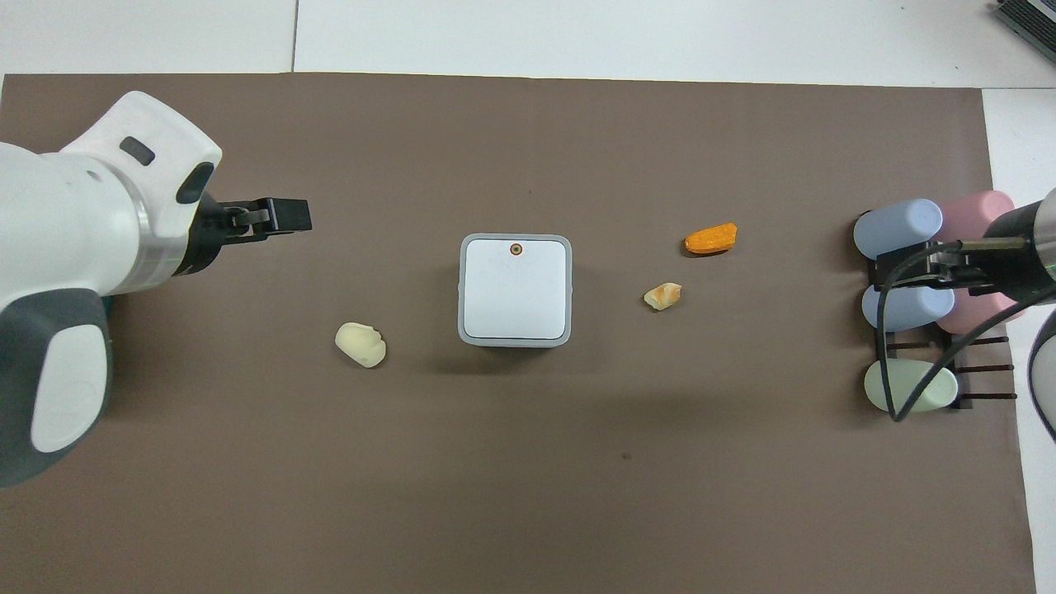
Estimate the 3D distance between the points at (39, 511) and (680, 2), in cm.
127.4
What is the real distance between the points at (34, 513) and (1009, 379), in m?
1.459
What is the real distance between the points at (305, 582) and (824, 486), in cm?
77.9
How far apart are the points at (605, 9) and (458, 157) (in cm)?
36.2
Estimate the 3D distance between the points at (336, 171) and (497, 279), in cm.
35.0
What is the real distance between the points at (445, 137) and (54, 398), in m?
0.708
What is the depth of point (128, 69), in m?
0.932
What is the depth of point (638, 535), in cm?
83.5
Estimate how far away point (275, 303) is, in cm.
87.1
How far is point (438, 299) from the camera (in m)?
0.882
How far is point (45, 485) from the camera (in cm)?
82.5
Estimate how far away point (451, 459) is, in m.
0.850
